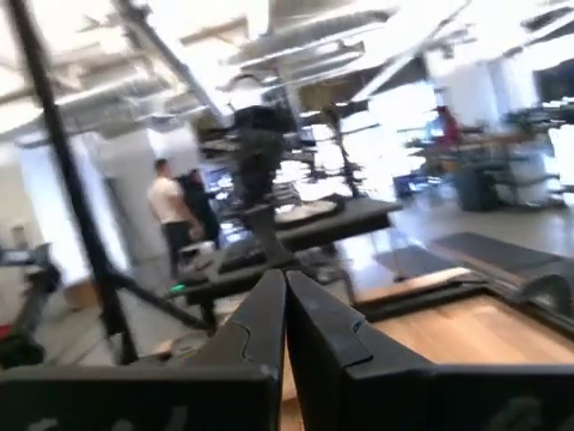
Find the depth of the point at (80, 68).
4.13 metres
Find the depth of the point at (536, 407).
0.04 metres
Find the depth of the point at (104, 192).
5.06 metres
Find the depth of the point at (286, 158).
0.61 metres
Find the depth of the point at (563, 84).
4.00 metres
